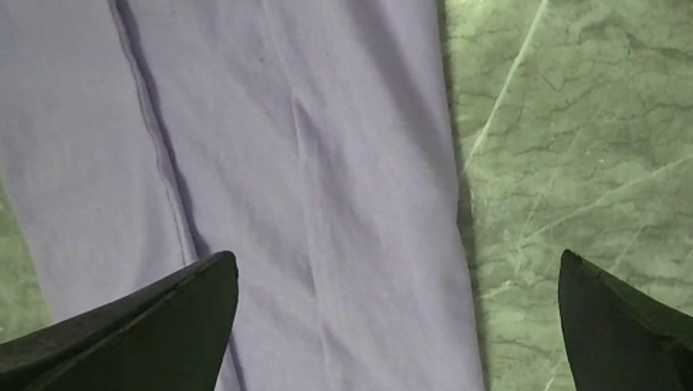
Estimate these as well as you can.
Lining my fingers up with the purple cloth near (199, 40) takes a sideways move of 0.10 m left.
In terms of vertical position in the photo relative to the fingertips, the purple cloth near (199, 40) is further up.
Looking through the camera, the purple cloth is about 0.26 m away.
